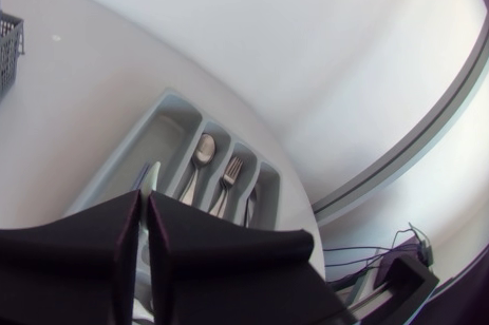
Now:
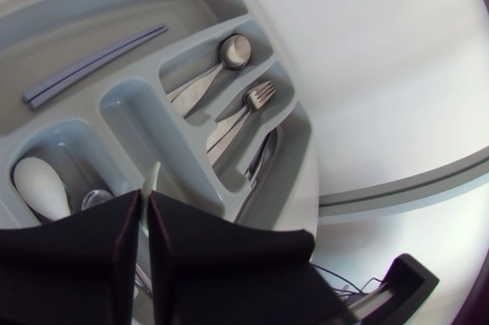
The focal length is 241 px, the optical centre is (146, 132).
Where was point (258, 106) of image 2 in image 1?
[232, 181]
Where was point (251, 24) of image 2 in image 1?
[209, 124]
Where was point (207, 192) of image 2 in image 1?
hidden
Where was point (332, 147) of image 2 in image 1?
[311, 154]
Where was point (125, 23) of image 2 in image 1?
[125, 178]
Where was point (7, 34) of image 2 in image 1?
hidden
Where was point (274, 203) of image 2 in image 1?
hidden
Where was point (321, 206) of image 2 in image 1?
[317, 211]
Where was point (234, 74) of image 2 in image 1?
[208, 168]
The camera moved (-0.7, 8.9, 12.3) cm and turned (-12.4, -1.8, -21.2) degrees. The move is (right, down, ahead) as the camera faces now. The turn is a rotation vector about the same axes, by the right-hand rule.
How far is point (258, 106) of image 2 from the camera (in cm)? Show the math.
Same point in image 1: (232, 181)
Lens distortion: too large to triangulate
Estimated depth ≈ 30.4 cm
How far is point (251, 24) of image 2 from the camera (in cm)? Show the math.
Same point in image 1: (209, 124)
Lens distortion: too large to triangulate
Estimated depth ≈ 28.4 cm
